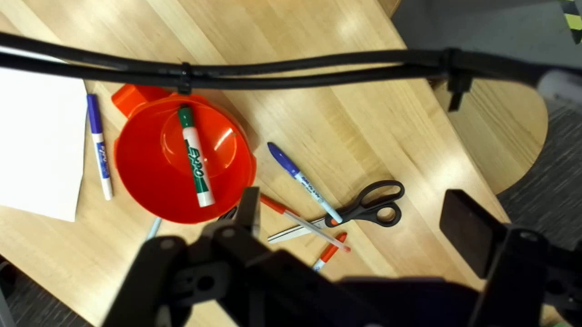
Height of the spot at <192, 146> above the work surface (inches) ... 1.5
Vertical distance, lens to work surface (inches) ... 16.1
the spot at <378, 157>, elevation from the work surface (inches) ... 0.0
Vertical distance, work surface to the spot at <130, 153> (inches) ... 2.4
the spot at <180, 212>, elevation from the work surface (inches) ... 2.6
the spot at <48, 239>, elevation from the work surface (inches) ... 0.0
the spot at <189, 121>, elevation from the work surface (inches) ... 1.0
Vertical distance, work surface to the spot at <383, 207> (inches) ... 0.6
